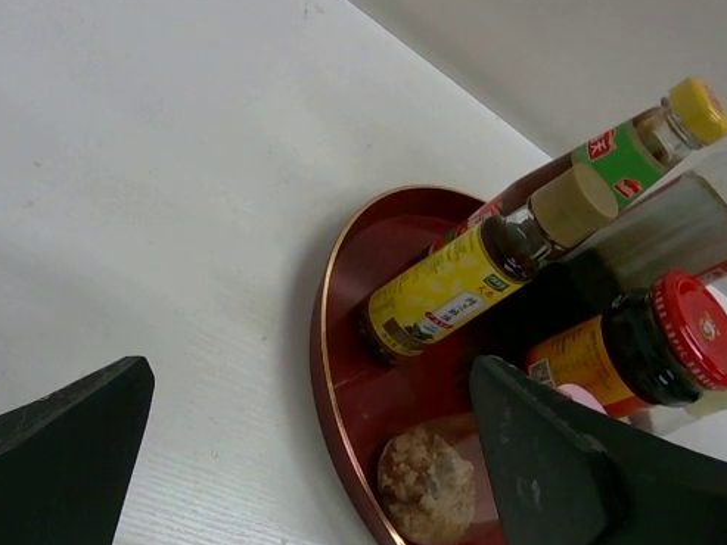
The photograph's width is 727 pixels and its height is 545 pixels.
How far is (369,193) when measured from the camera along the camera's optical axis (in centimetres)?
41.7

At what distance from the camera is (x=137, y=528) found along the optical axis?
21.9 cm

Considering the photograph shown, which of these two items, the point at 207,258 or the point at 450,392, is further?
the point at 450,392

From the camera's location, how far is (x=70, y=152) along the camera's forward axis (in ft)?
0.935

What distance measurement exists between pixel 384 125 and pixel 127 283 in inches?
10.61

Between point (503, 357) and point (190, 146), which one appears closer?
point (190, 146)

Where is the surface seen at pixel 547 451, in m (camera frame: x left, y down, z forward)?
(-0.031, 0.030, 0.098)

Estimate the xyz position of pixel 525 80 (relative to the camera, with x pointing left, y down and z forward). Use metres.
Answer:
(-0.167, -0.198, 0.616)

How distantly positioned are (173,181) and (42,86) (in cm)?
8.2

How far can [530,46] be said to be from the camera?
589 mm

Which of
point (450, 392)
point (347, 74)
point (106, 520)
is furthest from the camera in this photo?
point (347, 74)

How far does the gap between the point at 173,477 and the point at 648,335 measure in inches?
9.40

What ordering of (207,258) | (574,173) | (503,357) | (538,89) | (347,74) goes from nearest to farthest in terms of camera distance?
(574,173) → (207,258) → (503,357) → (347,74) → (538,89)

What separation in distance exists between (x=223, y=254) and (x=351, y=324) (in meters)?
0.086

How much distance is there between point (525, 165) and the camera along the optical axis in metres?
0.591

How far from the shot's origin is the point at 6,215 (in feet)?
0.819

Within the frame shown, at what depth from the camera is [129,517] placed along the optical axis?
0.219m

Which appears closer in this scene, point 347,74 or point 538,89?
point 347,74

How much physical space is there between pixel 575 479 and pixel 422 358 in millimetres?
276

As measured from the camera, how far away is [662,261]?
34.8 cm

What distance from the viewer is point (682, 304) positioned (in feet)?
0.968

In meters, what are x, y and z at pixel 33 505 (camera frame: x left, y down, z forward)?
(0.053, 0.037, 0.086)

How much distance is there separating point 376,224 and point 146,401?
0.881 ft
